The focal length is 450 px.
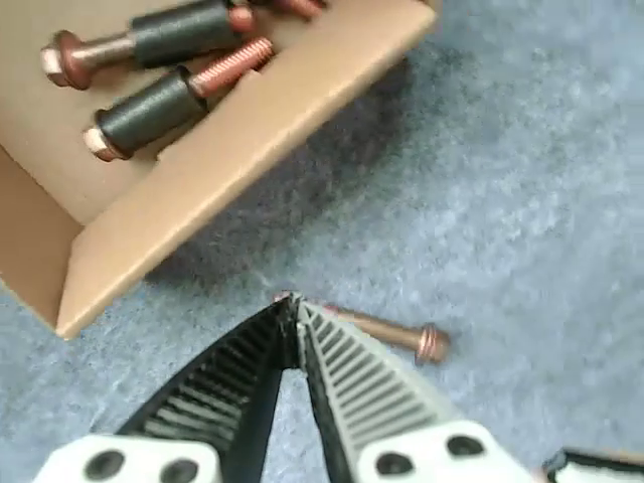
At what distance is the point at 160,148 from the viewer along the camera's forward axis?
0.180 metres

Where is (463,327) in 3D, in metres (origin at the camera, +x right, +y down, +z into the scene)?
(0.061, 0.037, 0.196)

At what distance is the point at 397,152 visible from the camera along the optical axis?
0.174 metres

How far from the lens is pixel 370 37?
121 millimetres

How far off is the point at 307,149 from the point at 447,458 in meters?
0.129

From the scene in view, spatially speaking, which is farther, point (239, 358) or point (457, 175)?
point (457, 175)

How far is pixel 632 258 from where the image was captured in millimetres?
178

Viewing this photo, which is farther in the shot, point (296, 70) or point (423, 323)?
point (423, 323)

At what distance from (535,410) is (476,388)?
0.029 meters

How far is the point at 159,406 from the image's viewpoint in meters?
0.087

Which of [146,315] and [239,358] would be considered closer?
[239,358]

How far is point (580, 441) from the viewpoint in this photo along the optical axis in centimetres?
21.1

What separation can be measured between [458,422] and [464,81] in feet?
0.410

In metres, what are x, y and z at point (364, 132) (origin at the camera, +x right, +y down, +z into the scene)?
(0.016, -0.042, 0.173)

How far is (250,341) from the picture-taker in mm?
110

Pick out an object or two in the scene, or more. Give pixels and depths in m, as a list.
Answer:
- loose bolt [387, 330]: 0.193 m

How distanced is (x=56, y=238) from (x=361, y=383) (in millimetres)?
142

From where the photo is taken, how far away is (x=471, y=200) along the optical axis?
177 millimetres
